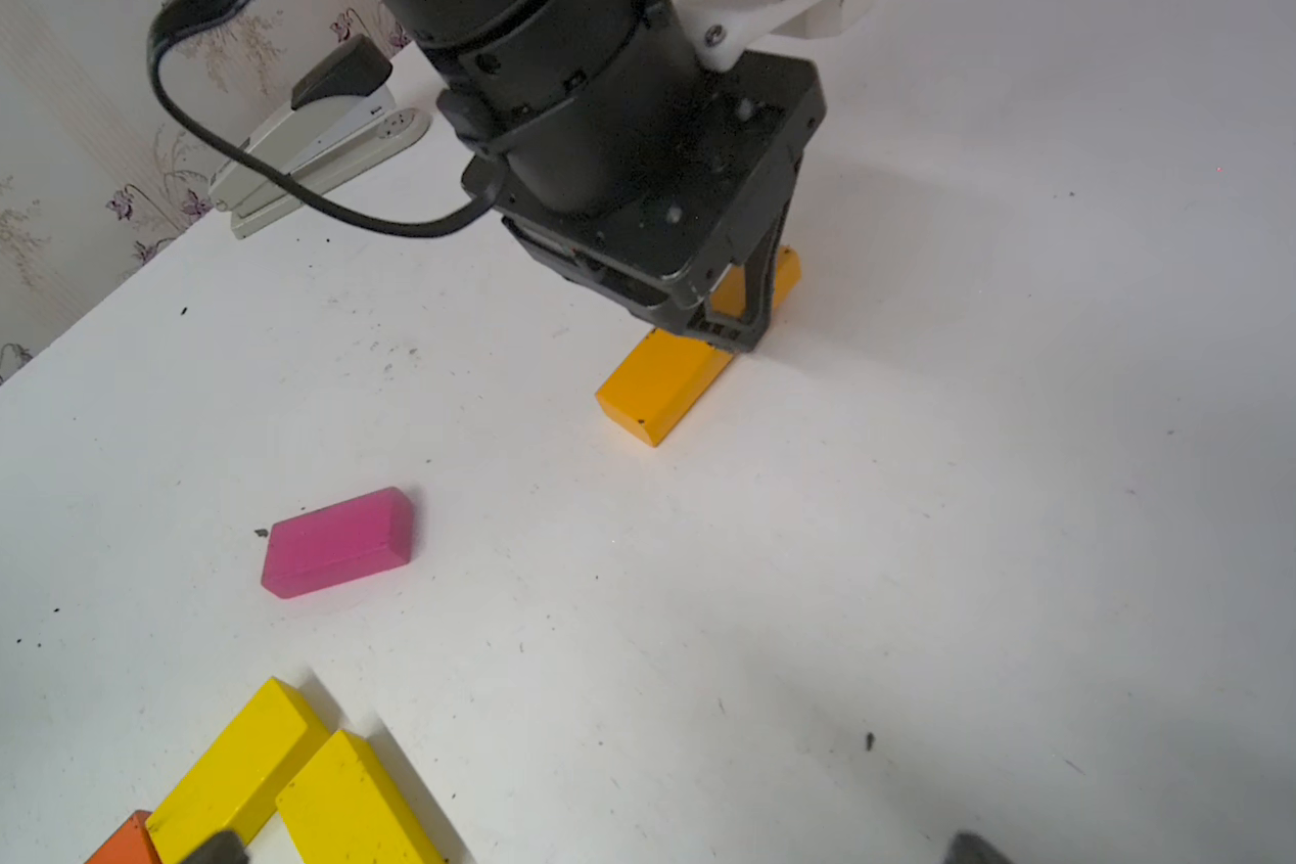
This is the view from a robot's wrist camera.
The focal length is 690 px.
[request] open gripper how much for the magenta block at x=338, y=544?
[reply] Somewhere near 3.0 centimetres.
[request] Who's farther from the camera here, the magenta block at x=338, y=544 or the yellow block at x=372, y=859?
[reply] The magenta block, I'd say.
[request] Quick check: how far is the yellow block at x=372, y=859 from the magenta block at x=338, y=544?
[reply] Roughly 11.4 centimetres in a straight line.
